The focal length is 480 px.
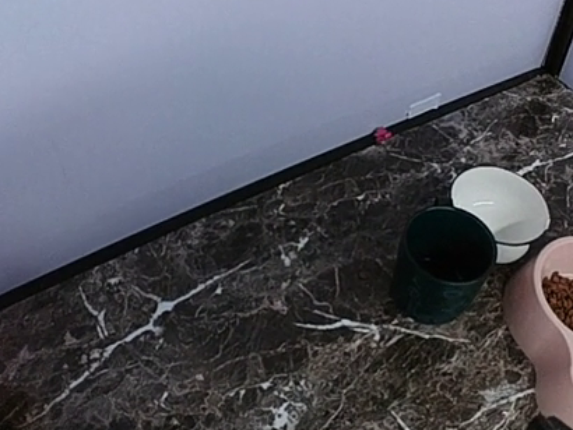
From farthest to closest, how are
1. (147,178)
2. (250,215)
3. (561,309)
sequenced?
(250,215)
(147,178)
(561,309)

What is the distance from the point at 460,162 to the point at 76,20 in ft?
1.584

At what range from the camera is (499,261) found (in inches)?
17.97

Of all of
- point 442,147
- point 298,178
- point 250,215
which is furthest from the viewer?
point 442,147

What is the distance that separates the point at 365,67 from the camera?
570 mm

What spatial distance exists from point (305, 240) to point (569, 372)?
0.301 metres

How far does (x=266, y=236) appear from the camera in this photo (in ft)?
1.720

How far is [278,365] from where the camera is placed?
0.425 m

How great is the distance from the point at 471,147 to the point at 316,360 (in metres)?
0.373

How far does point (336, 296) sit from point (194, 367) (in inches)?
6.10

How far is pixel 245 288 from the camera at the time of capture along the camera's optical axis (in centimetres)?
48.1

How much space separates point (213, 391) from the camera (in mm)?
408

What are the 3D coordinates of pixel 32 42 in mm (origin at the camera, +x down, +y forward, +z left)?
(-140, 342, 211)

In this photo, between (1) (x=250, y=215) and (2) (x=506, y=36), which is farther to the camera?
(2) (x=506, y=36)

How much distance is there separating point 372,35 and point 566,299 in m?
0.372

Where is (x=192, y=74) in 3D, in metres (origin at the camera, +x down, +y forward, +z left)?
(-0.136, 0.450, 0.093)

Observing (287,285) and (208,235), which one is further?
(208,235)

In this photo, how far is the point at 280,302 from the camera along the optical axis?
1.541 feet

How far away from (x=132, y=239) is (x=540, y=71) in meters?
0.769

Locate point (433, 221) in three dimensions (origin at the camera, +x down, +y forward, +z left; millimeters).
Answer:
(6, 440, -139)

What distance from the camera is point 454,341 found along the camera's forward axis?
434 mm

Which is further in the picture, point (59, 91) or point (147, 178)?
point (147, 178)

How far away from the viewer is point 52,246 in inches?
19.21
